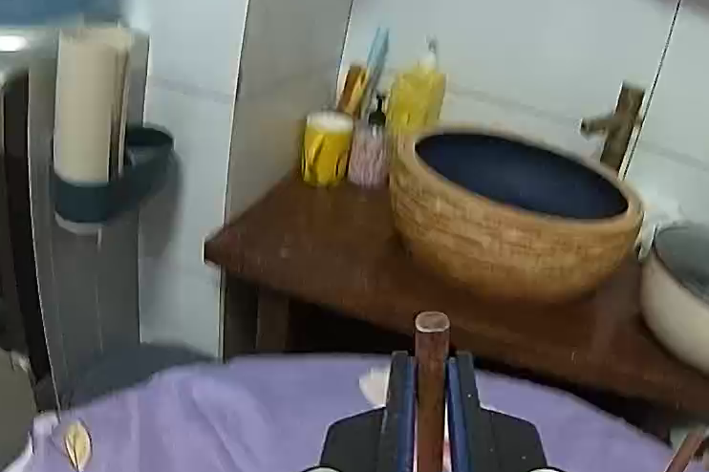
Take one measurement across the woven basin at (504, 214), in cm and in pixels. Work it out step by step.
Physical size ~ 33.9 cm
Edge pixels: (390, 185), (629, 252)
Apparent size = sqrt((629 - 390)**2 + (252 - 185)**2) = 248 px
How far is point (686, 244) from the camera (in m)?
0.799
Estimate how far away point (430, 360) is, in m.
0.116
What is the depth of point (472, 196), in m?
0.720
